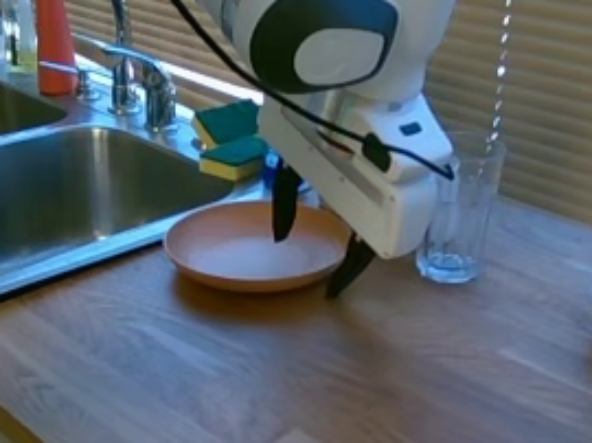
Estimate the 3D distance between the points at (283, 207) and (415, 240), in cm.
16.4
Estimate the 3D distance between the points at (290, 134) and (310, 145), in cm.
2.8
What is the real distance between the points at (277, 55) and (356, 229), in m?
0.213
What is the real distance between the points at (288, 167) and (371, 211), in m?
0.120
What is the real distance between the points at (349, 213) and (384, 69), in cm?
15.3
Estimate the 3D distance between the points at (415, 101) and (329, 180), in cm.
10.8
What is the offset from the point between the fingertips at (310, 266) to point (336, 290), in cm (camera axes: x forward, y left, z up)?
-4.0, -2.4, -2.6
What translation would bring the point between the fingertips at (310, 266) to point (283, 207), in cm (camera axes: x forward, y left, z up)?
-1.8, 2.5, 5.5
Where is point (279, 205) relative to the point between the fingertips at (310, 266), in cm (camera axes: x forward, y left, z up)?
-1.3, 3.0, 5.8
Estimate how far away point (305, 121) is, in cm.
75.0
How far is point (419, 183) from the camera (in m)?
0.686
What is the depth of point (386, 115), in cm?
66.7
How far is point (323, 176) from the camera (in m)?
0.751
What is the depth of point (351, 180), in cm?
72.4
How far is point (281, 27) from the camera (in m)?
0.558
